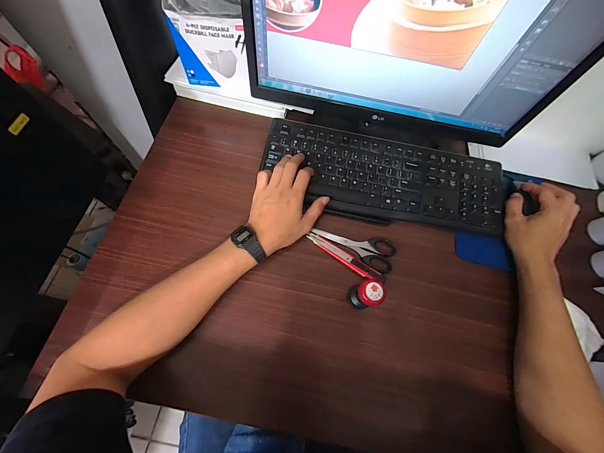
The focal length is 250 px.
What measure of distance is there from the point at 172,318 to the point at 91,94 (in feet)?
2.102

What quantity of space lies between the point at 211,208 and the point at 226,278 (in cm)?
14.2

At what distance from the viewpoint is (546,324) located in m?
0.365

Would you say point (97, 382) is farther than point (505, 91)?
No

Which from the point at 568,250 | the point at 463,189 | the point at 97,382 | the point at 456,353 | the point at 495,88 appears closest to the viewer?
the point at 97,382

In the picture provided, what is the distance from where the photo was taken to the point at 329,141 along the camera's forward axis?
47.1cm

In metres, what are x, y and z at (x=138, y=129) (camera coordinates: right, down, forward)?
(-0.445, -0.265, 0.692)

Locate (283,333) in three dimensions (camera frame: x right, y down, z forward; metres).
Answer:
(-0.029, 0.162, 0.384)

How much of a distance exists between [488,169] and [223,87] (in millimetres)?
516

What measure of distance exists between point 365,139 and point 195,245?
0.357 metres

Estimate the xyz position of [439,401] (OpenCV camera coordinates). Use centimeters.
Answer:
(20.5, 26.1, 37.7)

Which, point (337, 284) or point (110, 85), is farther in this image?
point (110, 85)

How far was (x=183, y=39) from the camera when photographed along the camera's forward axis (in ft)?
1.296

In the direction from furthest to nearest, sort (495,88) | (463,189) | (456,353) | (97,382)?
(463,189) → (456,353) → (495,88) → (97,382)

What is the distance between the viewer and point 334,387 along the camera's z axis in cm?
37.5

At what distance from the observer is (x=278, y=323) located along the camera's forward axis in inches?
15.20

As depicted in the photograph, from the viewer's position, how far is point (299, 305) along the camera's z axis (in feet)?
1.305

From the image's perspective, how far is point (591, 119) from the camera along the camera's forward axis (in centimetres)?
52.8

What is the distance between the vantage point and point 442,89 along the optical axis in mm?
377

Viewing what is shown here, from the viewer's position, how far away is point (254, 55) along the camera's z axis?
0.373 m

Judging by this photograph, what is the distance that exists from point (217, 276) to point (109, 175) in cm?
96.5

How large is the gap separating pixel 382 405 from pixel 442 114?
45.6cm

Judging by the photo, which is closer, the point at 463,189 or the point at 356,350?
the point at 356,350
